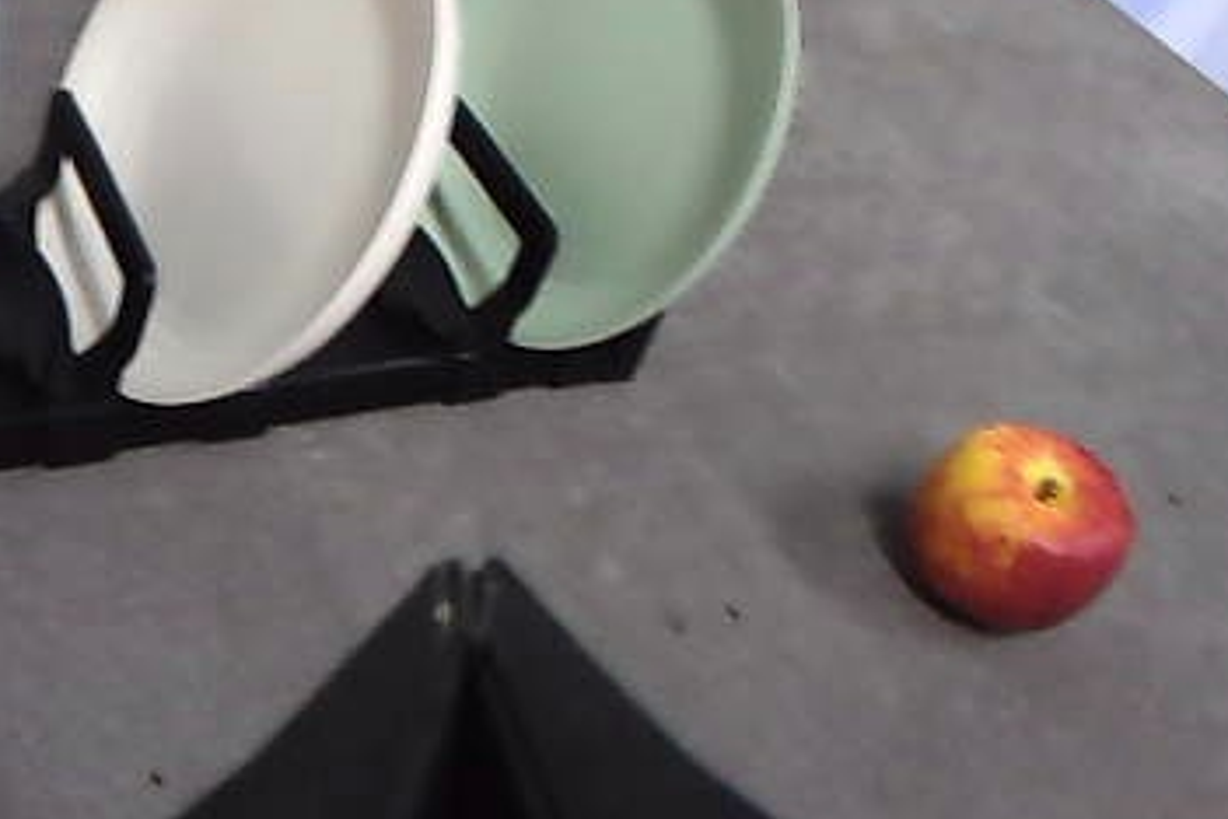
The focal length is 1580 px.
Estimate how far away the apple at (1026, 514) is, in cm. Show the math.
True size ≈ 7.6 cm
Edges: (972, 622), (1065, 437)
Size in the image = √((1065 - 972)² + (622 - 437)²) = 207 px
Distance from the camera = focal length × true size / size in the image = 1580 × 7.6 / 207 = 58.0 cm
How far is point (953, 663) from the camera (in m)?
0.582
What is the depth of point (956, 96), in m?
0.935
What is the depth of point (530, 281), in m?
0.595
